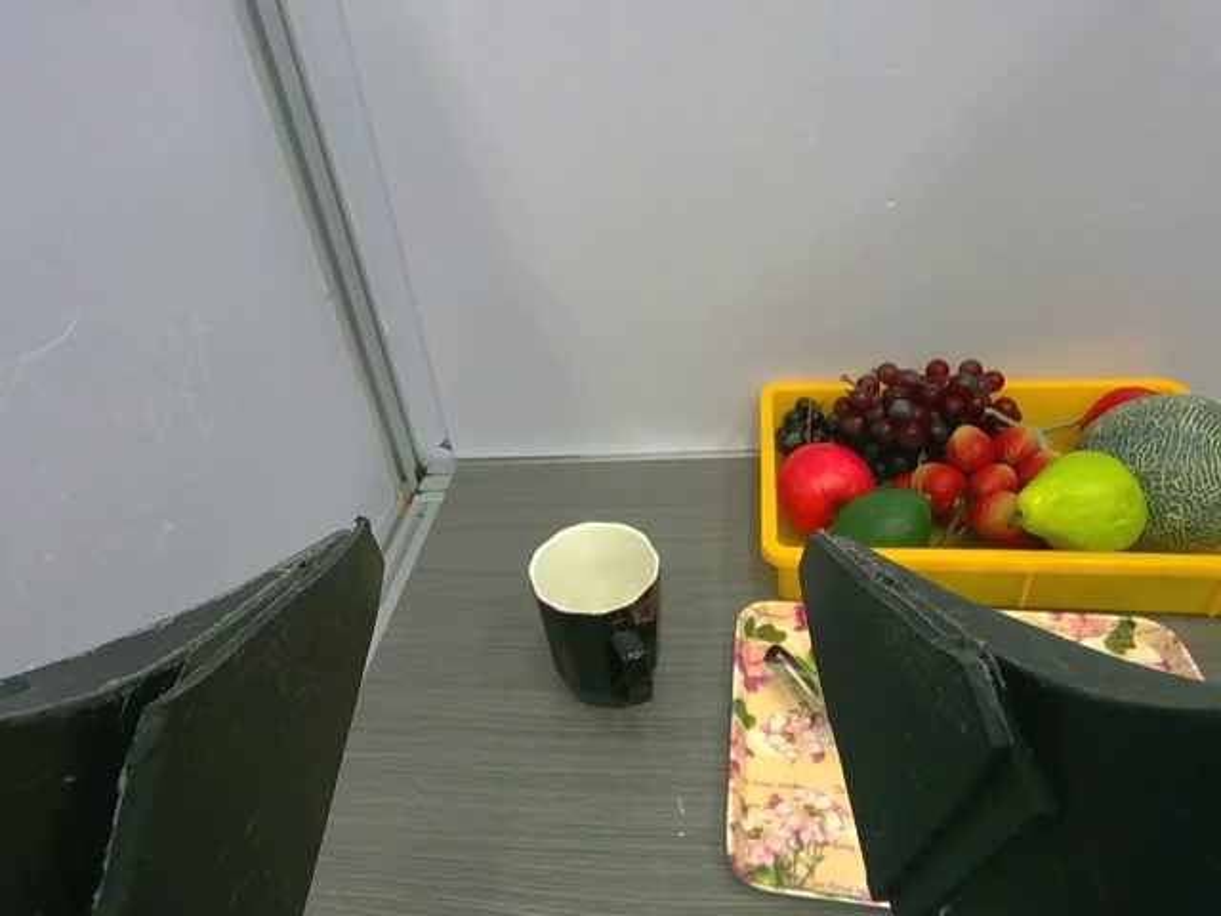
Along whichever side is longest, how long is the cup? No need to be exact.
about 121 mm
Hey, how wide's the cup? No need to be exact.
about 74 mm
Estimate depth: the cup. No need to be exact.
about 519 mm
